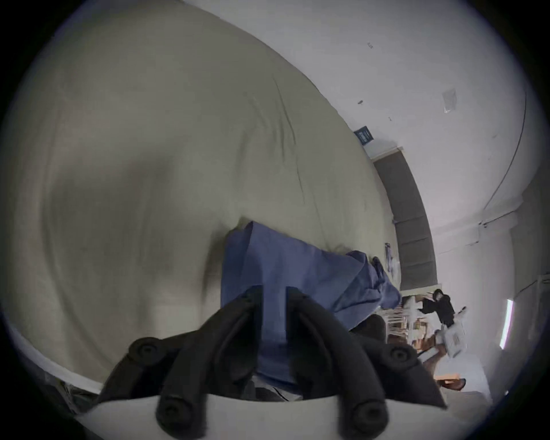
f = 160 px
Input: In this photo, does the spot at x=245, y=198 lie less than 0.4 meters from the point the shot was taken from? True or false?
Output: true
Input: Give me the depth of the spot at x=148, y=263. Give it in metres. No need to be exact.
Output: 0.09
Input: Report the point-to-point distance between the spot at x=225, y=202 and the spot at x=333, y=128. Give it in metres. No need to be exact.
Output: 0.61
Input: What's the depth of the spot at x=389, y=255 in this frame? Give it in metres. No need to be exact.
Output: 0.77
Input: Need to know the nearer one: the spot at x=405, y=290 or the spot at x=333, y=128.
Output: spot at x=333, y=128
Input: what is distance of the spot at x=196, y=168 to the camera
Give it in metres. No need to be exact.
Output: 0.14
